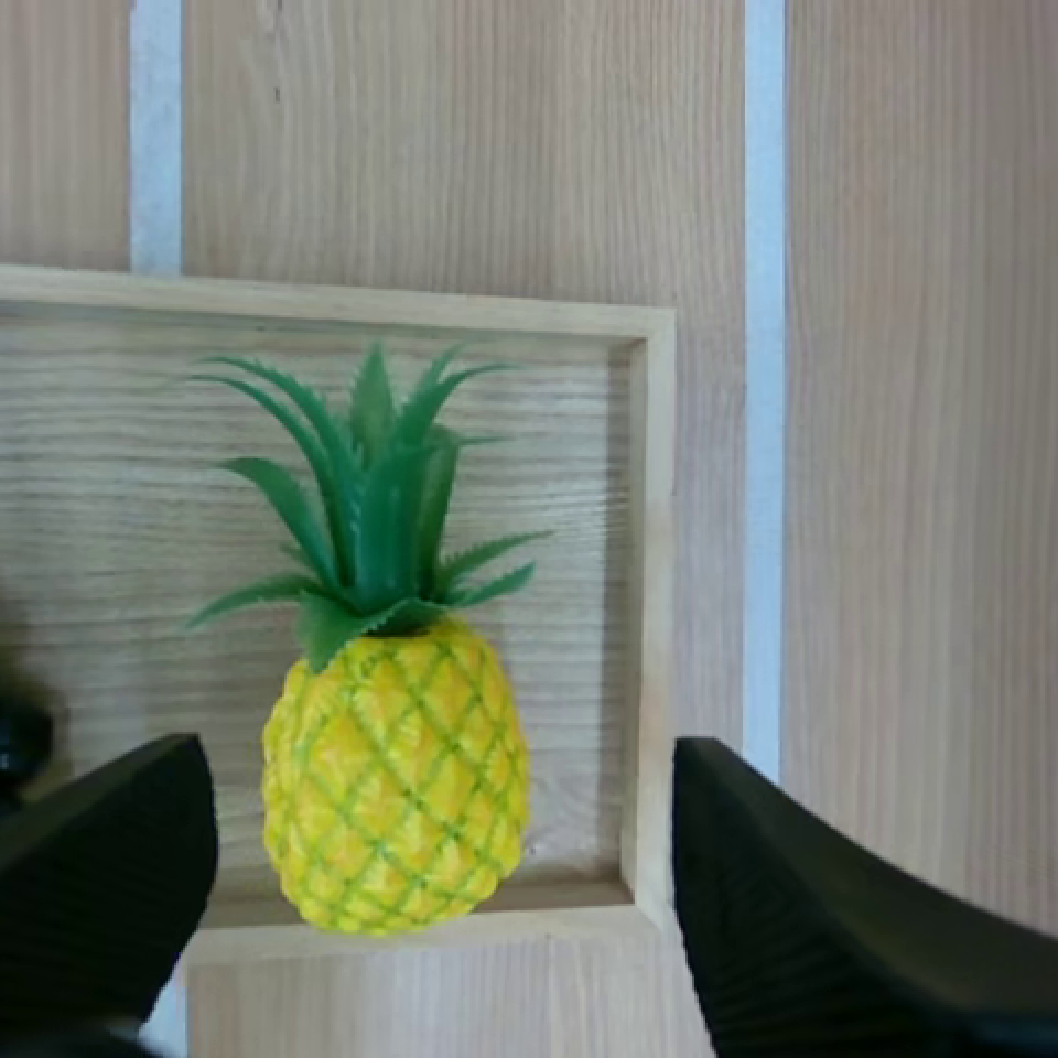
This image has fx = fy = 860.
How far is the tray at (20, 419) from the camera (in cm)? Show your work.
Actual size: about 16.0 cm
Opposite edges: (244, 958), (252, 286)
Size in the image = sqrt((252 - 244)^2 + (958 - 286)^2) = 672 px
Distance from the camera = focal length * actual size / size in the image = 860 * 16.0 / 672 = 20.5 cm
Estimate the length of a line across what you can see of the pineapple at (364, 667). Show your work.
Actual size: about 12.5 cm
Opposite edges: (357, 931), (373, 349)
Size in the image = sqrt((373 - 357)^2 + (931 - 349)^2) = 582 px
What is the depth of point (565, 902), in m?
0.22
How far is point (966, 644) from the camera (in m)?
0.26
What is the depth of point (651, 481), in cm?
21.6
